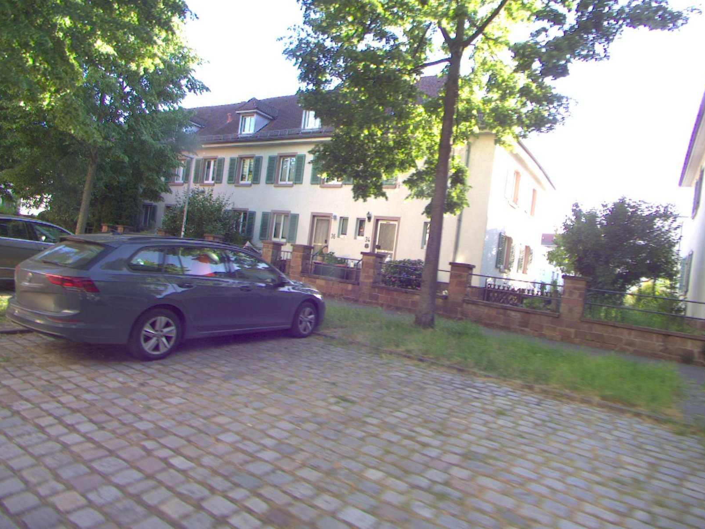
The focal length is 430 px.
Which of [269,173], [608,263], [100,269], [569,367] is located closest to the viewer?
[100,269]

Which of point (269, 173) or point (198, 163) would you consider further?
point (198, 163)

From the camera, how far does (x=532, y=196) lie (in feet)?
69.1

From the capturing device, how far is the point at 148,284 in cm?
523

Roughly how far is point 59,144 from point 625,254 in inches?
765

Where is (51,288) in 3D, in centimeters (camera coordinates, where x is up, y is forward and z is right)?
(-25, 480, -316)

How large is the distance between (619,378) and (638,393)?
0.47 m

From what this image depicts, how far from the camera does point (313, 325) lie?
7.75 m

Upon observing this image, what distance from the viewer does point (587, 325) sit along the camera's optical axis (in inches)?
391

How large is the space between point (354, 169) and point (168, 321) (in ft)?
15.7

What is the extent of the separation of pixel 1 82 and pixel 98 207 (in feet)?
68.2

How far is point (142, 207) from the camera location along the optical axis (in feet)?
94.1

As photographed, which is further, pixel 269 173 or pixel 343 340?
pixel 269 173

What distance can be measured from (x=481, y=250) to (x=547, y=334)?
5.65 metres

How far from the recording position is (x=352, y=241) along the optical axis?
18.9 meters

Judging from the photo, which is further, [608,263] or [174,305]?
[608,263]

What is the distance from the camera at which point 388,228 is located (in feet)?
59.3

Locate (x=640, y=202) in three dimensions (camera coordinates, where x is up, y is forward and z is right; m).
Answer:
(1.84, 12.83, 8.85)

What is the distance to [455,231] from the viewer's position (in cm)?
1620

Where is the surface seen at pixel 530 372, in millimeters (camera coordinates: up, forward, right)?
(-1505, 6124, 2590)

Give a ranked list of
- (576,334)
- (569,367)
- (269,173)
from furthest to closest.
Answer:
(269,173)
(576,334)
(569,367)

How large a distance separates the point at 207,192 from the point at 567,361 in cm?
2229

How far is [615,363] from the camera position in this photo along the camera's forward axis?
647 centimetres
